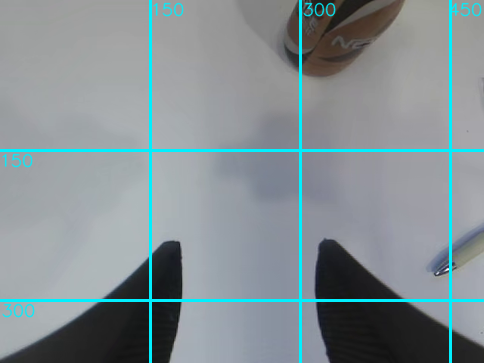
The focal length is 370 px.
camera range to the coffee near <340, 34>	22.5 cm
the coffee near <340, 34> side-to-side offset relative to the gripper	5.6 cm to the right
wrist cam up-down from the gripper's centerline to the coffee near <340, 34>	6.8 cm up
